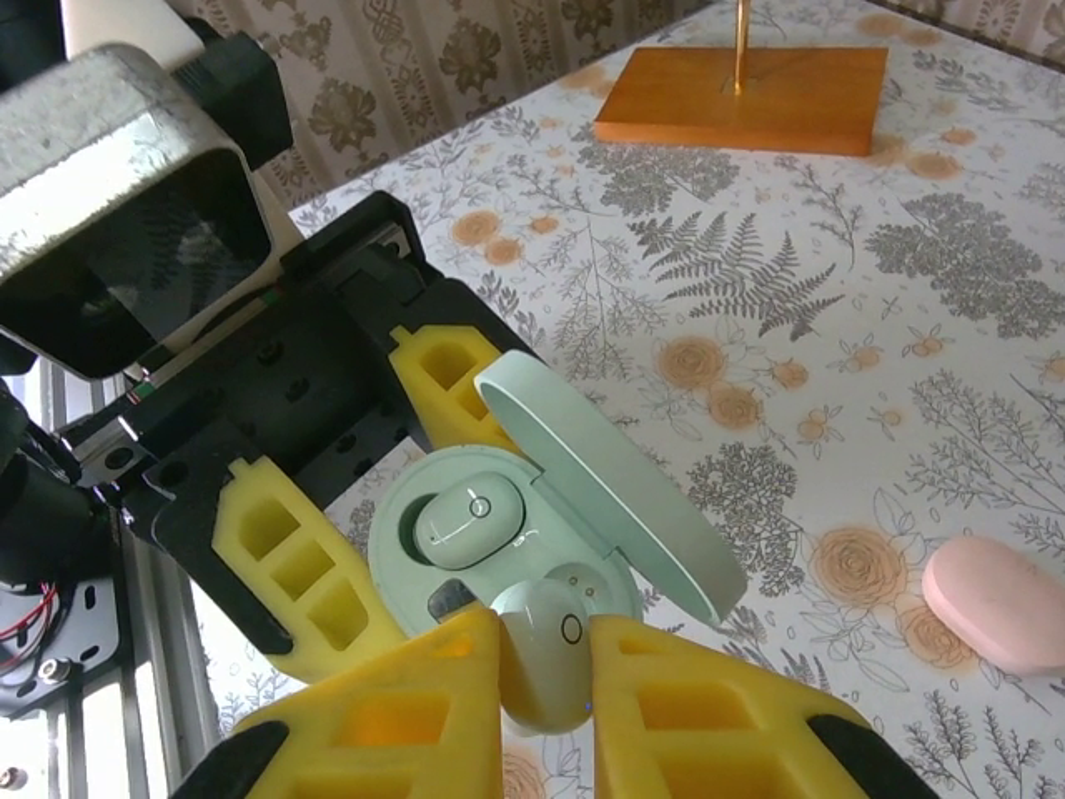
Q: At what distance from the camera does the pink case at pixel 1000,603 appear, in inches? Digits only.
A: 10.3
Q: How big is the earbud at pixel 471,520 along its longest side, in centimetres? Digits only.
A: 2.2
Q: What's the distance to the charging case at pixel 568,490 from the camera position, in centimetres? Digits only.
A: 12.9
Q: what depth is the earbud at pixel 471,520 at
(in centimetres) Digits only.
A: 12.5
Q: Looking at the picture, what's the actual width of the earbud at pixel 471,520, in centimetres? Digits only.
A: 1.5
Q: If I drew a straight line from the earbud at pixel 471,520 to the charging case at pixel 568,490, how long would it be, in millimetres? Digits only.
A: 20
